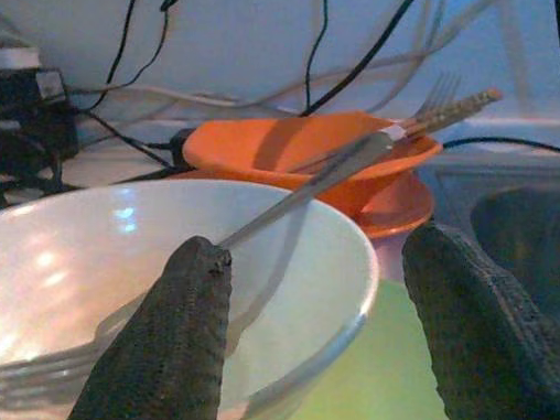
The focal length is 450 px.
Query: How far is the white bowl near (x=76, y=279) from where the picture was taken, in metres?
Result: 0.190 m
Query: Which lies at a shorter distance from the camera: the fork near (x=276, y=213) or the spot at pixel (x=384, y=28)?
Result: the fork near (x=276, y=213)
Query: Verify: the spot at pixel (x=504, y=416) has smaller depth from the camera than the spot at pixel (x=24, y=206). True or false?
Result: true
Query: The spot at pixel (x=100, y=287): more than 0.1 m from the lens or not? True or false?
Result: true
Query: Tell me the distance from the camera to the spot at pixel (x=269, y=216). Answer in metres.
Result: 0.190 m
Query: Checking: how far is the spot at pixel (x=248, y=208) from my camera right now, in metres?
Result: 0.201 m
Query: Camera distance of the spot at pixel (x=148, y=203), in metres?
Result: 0.211 m
